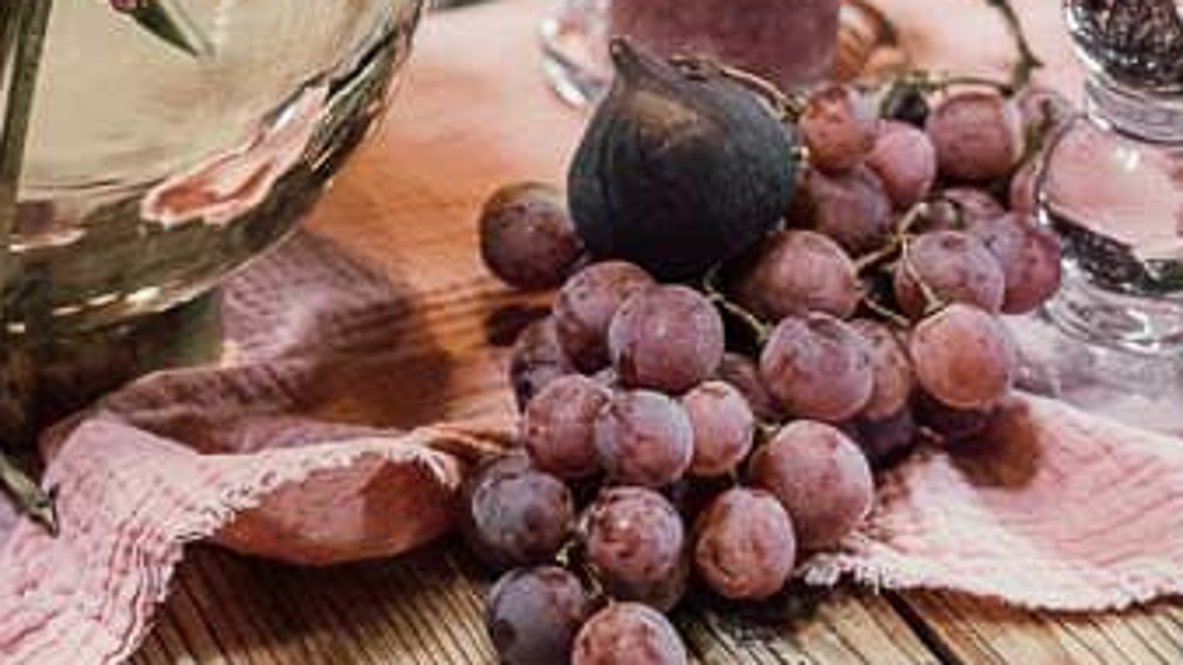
How wide does the whole fig @ (x=680, y=166) measure? Roughly is fine. Answer: About 5 cm.
Estimate depth: the whole fig @ (x=680, y=166). Roughly is fine. Answer: About 105 cm.
